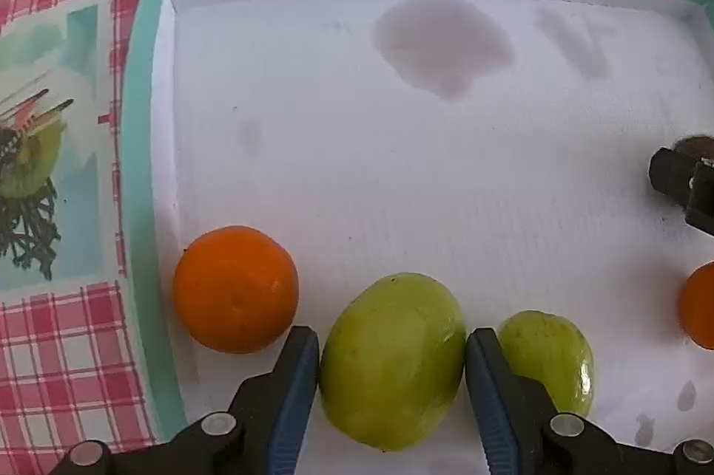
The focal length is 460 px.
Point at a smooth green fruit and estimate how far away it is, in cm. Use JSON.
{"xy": [393, 357], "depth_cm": 10.7}
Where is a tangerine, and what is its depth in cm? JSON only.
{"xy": [232, 280], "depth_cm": 11.2}
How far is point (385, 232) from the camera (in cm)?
15.3
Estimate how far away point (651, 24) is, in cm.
20.8
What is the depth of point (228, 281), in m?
0.112
